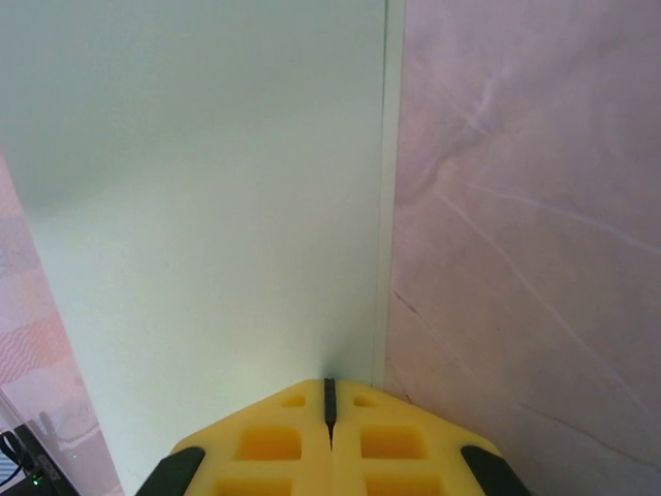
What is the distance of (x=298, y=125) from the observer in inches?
2.95

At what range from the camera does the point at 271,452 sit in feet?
0.238

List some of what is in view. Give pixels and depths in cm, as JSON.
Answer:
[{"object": "table", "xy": [515, 206], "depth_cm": 5.6}]

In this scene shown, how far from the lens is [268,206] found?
3.42 inches

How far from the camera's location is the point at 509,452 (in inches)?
2.73

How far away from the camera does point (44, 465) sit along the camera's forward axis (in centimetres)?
41.6

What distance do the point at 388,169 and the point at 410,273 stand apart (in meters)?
0.018

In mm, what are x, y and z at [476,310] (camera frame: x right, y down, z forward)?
(24, 10, 65)

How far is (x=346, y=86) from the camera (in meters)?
0.066

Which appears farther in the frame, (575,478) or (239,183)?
(239,183)

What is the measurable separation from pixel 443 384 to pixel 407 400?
1.0 centimetres

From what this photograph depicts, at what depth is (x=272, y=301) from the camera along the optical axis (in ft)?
0.315

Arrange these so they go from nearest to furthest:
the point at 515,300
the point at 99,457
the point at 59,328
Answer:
1. the point at 515,300
2. the point at 59,328
3. the point at 99,457

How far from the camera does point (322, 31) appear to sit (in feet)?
0.215

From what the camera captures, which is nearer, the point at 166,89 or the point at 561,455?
the point at 561,455

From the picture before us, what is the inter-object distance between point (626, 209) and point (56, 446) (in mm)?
482

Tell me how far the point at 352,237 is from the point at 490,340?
2.9cm

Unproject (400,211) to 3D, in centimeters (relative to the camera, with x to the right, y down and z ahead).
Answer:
(1.3, -0.6, 6.8)
